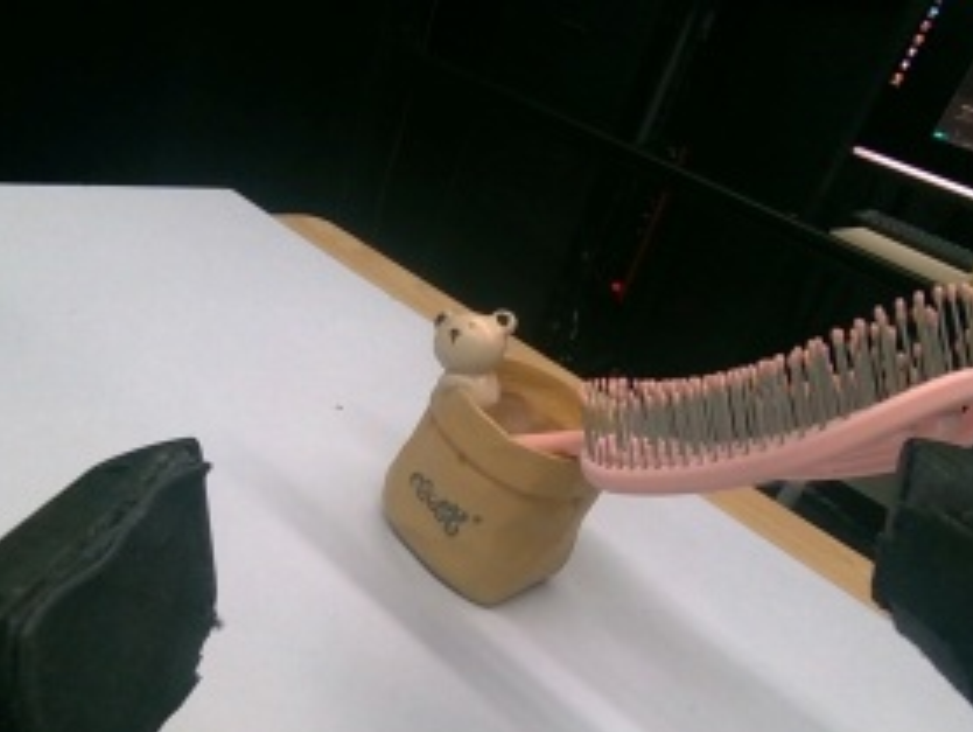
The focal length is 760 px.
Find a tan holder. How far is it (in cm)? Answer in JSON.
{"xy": [491, 499], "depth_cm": 28.4}
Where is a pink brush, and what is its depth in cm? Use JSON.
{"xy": [810, 415], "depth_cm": 19.6}
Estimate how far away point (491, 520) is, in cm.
28.6
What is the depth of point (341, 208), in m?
1.484
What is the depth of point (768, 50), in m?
1.661
